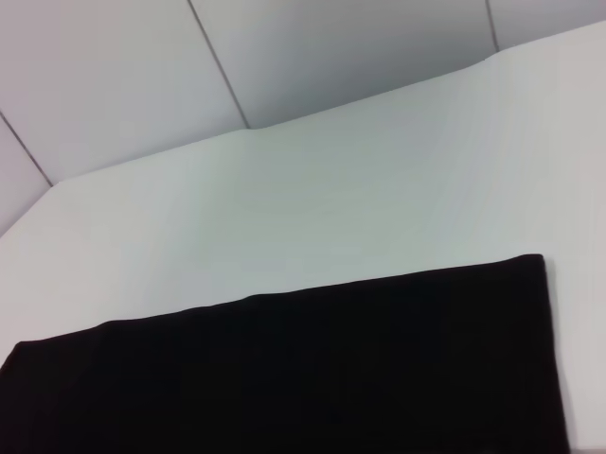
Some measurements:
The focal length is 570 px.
Operator: distance from camera to point (115, 210), in centimetres? Return JSON.
Robot: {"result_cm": 83.5}
Operator: Depth of point (35, 425) from the viewer, in centimetres? Return JSON.
Robot: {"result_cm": 49.3}
Operator: So how far away from us is point (583, 213) in this picture, in centimetres? Return JSON.
Robot: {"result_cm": 44.8}
Operator: Which is farther out, point (267, 114) or point (297, 347)? Return JSON.
Robot: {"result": "point (267, 114)"}
Operator: how far is it point (53, 256) to point (583, 213)
(in centimetres) Return JSON.
Robot: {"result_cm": 65.3}
Operator: Does point (53, 256) lie beyond 180 centimeters of the camera? Return JSON.
Robot: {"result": false}
Operator: What is the true 3D distance from point (80, 332) to point (35, 425), in centimetres? Return JSON.
Robot: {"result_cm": 11.5}
Operator: What's the range from the camera to point (80, 332), in centimetres? Return JSON.
Robot: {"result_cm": 58.9}
